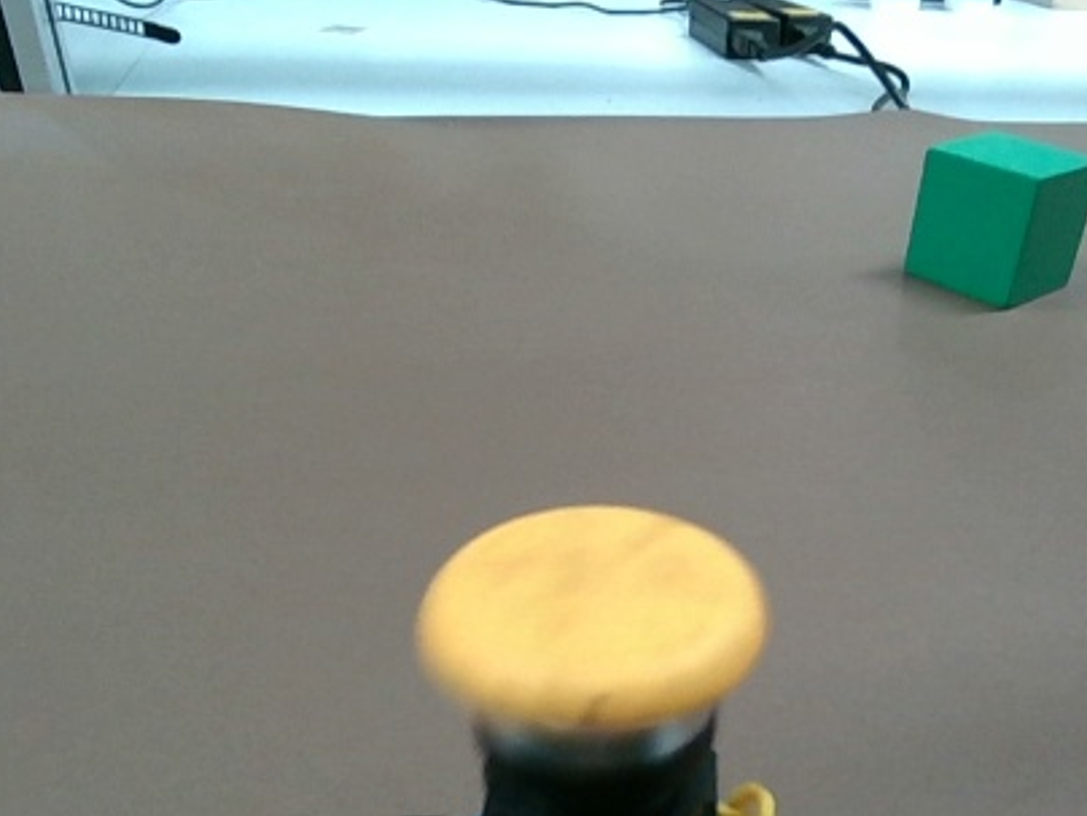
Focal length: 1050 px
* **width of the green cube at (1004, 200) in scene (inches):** 2.5
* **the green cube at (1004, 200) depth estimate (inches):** 14.7
